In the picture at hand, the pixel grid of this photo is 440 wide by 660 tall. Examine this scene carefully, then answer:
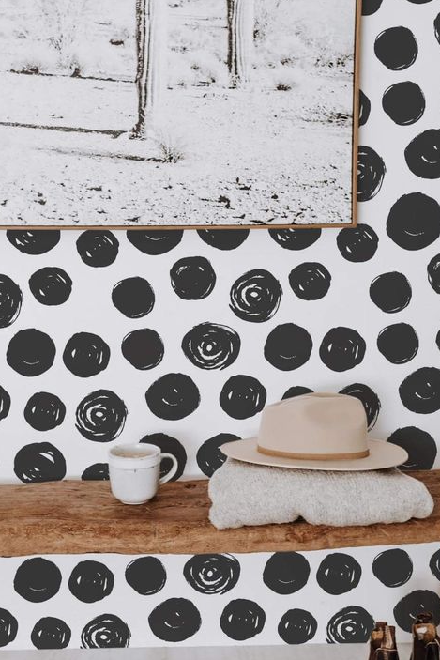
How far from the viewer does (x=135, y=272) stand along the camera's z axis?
1.94m

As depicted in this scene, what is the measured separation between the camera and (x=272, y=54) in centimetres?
187

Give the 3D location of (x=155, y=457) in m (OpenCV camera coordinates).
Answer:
(-0.15, 0.29, 1.72)

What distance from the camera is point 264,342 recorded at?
6.53ft

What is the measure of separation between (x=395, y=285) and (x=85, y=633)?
4.03ft

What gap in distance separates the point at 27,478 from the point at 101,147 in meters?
0.86

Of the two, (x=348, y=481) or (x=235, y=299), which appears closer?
(x=348, y=481)

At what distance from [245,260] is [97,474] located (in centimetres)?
67

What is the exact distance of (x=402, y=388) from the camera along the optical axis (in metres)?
2.03

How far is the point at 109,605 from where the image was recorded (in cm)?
203

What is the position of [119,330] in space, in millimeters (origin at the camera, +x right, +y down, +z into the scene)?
(-257, 2, 1955)

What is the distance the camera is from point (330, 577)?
2073 millimetres

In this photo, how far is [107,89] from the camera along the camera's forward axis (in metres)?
1.84

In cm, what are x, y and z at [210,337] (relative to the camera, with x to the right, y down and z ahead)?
(-2, 2, 198)

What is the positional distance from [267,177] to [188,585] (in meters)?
1.08

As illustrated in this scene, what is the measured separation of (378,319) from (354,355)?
11cm

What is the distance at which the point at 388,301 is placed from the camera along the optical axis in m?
2.00

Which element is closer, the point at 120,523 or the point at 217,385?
the point at 120,523

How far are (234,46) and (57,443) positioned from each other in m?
1.08

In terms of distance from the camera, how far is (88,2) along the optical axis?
1813 mm

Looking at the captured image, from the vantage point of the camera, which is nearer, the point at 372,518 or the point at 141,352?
the point at 372,518
